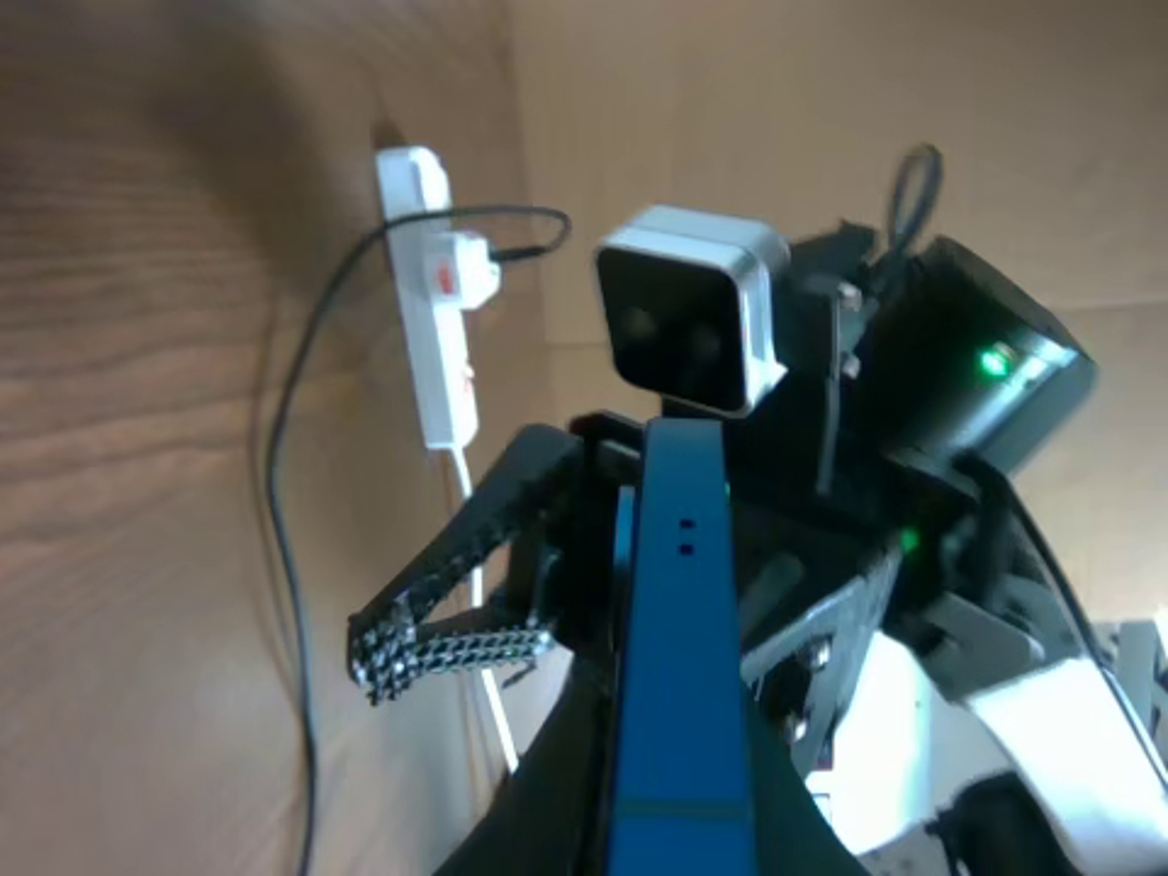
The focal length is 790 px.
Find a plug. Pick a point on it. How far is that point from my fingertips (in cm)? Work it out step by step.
Where the fingertips would meet: pixel (660, 718), depth ≈ 9.5 cm
Plug: pixel (458, 264), depth ≈ 51.0 cm
Ahead = object depth - fingertip depth = 51.0 - 9.5 = 41.5 cm
Right of the fingertips ≈ -13.5 cm
Down from the fingertips ≈ -14.7 cm
Straight-line distance = √(ahead² + right² + down²) = √(41.5² + (-13.5)² + (-14.7)²) = 46.0 cm
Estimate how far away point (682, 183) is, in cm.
90.3
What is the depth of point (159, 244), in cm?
31.0
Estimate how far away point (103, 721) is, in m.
0.267
